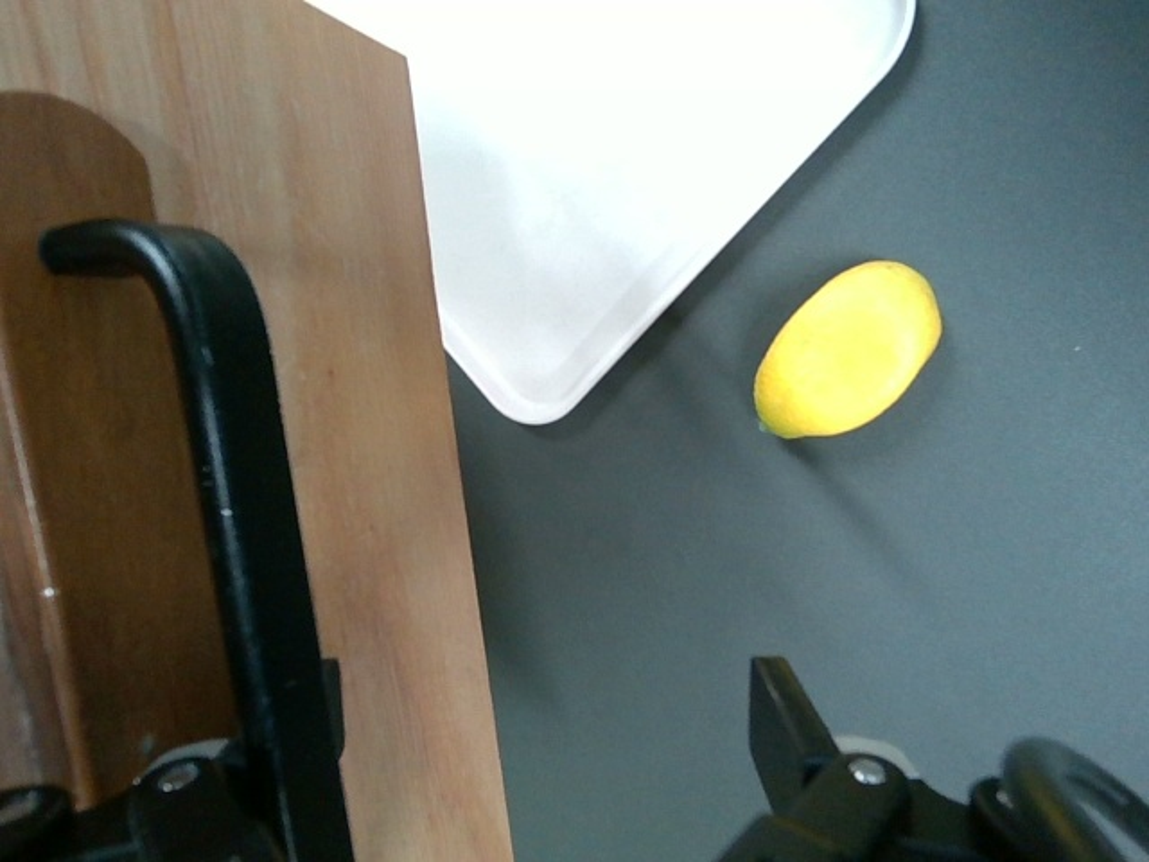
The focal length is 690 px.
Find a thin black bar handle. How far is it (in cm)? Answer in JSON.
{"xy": [201, 286], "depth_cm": 9.7}
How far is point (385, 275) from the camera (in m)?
0.19
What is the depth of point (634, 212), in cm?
33.8
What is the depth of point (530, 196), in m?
0.36
